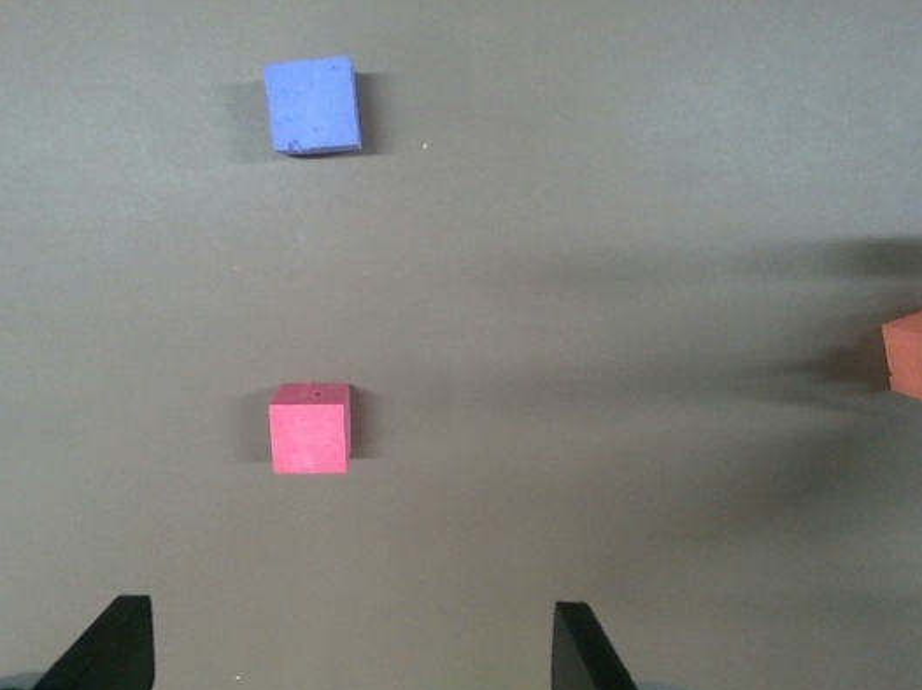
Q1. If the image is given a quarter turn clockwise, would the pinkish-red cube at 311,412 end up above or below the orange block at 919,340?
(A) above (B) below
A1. (A)

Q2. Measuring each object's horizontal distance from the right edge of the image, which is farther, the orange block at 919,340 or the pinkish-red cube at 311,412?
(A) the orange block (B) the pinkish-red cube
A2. (B)

